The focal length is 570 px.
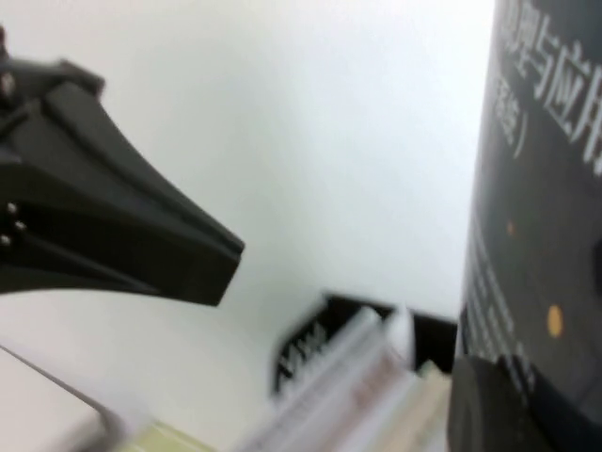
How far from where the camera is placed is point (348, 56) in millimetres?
356

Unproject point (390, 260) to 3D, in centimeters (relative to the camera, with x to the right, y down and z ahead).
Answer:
(6.9, 2.0, 40.3)

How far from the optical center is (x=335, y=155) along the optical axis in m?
0.391

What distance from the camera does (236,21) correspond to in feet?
1.275

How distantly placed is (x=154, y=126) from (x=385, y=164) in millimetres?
207

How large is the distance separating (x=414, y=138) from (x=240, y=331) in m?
0.258

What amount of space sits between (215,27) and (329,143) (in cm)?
11.5

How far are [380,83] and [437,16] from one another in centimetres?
5.1

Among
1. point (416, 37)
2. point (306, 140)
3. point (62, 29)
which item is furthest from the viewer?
point (62, 29)

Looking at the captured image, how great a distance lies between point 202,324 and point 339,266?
18.2 centimetres

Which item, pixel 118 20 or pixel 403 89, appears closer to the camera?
pixel 403 89

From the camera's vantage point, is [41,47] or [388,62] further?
[41,47]

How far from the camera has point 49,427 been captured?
0.718 m

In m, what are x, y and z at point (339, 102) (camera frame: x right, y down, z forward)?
(0.030, -0.086, 0.372)

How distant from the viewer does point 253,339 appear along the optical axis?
518 mm

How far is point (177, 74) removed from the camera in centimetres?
43.7

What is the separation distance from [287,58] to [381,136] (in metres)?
0.082

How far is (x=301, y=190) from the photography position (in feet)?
1.376

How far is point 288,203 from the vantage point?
431mm

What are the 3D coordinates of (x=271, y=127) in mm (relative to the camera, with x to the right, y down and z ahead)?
(-16, -76, 410)

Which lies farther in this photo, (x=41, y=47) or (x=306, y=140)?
(x=41, y=47)

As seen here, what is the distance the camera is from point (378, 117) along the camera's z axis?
362 mm

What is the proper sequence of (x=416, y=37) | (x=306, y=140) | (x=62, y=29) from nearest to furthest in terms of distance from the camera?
(x=416, y=37) < (x=306, y=140) < (x=62, y=29)
